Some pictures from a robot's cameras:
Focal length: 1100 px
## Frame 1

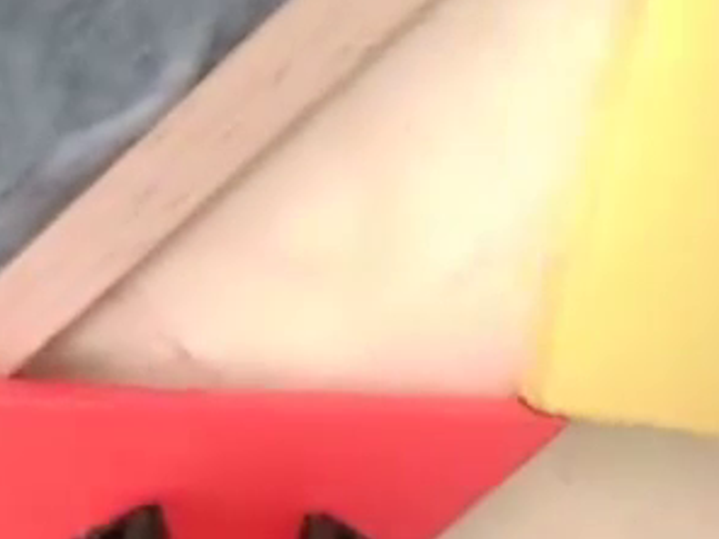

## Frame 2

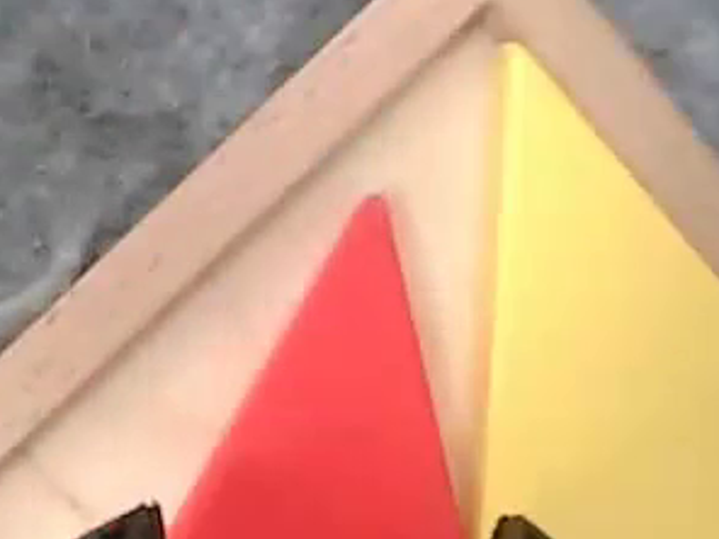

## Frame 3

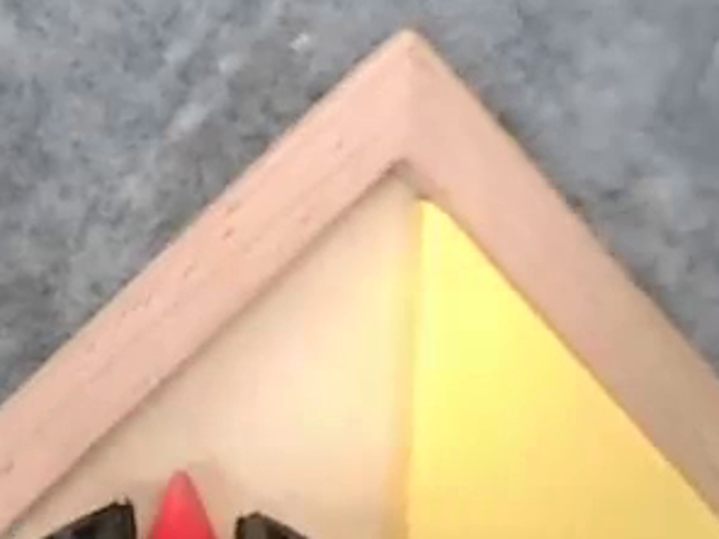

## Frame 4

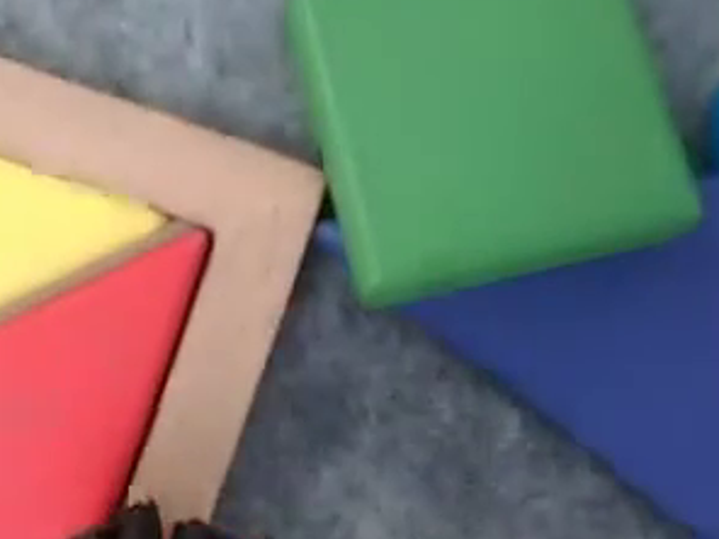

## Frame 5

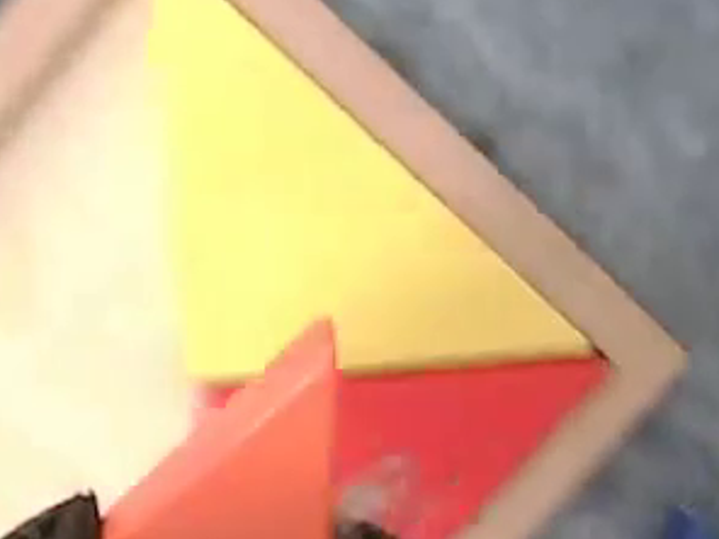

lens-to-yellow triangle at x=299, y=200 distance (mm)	181
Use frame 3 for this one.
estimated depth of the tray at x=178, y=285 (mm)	121
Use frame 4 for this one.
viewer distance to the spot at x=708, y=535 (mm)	132
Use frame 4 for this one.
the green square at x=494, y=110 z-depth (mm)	120
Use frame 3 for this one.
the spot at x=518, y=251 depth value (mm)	123
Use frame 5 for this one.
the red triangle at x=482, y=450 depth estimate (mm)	192
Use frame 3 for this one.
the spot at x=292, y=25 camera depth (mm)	122
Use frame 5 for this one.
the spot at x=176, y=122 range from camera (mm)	179
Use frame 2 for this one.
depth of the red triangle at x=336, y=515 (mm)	148
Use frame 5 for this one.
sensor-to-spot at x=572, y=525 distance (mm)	208
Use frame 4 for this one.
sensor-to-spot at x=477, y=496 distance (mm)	136
